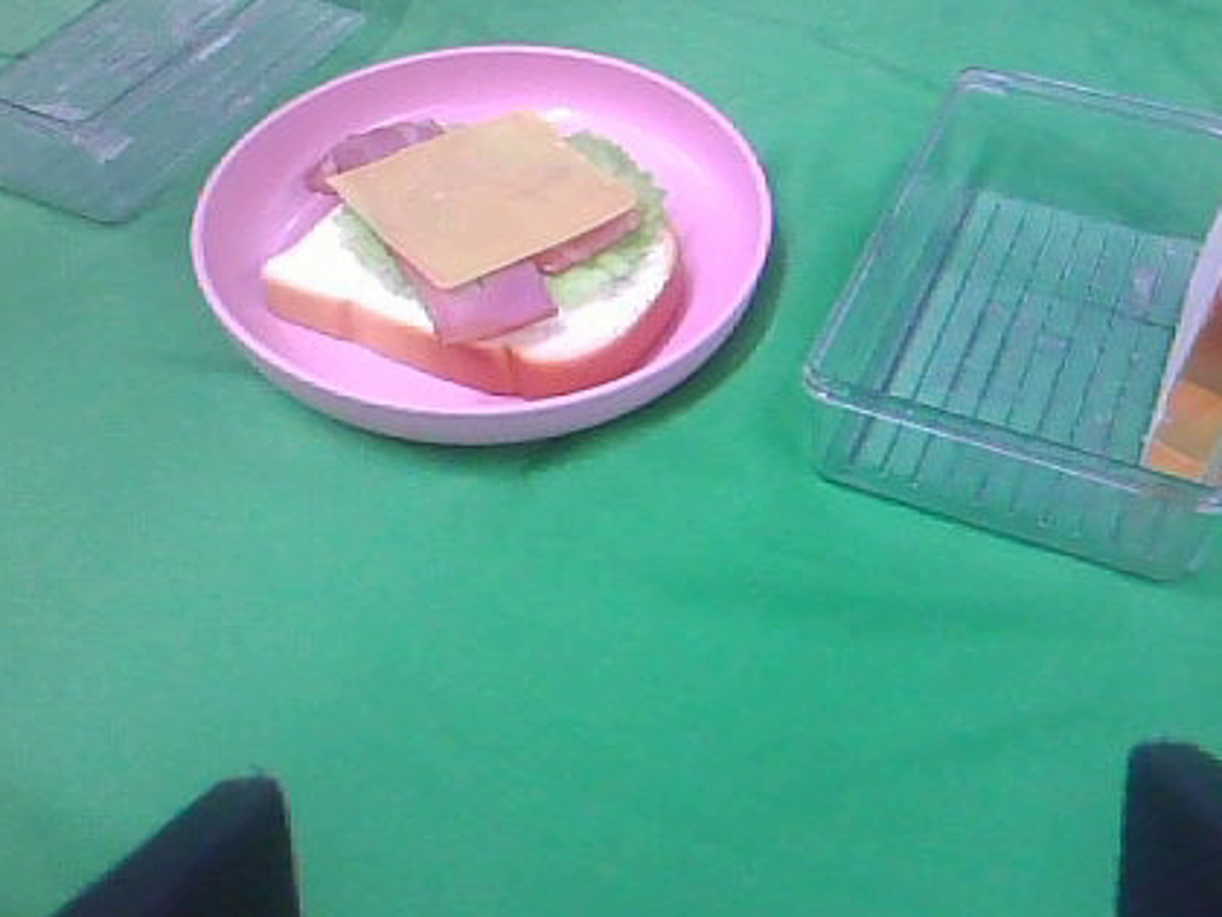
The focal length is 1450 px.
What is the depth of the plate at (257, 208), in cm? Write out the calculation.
True span ≈ 20.1 cm
Edges: (193, 244), (766, 244)
Apparent span = 766 − 193 = 573 px
Distance = focal length × true span / apparent span = 1450 × 20.1 / 573 = 50.9 cm
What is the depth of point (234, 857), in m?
0.104
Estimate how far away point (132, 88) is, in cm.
56.2
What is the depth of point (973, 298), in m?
0.536
